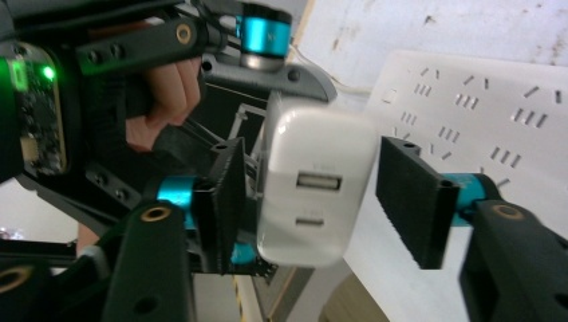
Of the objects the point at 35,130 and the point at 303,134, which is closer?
the point at 303,134

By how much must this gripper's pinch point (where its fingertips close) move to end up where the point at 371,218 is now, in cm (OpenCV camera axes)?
(8.1, 5.2, 18.3)

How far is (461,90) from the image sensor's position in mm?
209

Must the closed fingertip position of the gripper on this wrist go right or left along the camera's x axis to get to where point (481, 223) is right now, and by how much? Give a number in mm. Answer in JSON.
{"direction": "right", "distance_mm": 38}

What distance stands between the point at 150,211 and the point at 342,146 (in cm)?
6.2

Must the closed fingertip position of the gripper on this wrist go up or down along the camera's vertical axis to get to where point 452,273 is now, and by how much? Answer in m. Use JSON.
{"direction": "down", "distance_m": 0.077}

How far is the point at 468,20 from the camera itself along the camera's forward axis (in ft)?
0.811

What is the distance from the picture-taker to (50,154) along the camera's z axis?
0.403 feet

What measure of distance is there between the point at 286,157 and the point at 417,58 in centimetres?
20.6

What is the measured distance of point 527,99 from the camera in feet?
0.562

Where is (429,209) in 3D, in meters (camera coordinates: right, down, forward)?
(0.040, 0.014, 0.081)

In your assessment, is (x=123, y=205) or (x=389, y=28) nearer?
(x=123, y=205)

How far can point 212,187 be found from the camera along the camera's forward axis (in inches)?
3.21

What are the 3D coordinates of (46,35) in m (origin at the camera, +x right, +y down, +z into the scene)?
(-0.092, -0.048, 0.112)

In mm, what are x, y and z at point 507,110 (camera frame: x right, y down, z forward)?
(139, -31, 179)

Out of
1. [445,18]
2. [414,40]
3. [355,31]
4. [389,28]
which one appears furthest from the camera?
[355,31]

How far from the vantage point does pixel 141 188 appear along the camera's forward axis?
123mm

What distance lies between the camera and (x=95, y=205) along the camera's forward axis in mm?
131

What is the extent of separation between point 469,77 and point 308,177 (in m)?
0.173

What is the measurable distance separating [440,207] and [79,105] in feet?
0.435

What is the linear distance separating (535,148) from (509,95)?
0.038 m

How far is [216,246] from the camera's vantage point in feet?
0.275

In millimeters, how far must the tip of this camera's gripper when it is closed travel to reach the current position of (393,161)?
32

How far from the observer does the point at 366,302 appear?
436 millimetres

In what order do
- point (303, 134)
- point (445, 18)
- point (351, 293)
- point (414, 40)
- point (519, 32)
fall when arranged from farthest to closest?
point (351, 293) > point (414, 40) > point (445, 18) > point (519, 32) > point (303, 134)

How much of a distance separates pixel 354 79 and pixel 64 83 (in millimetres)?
326

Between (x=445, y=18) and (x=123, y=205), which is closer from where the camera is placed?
(x=123, y=205)
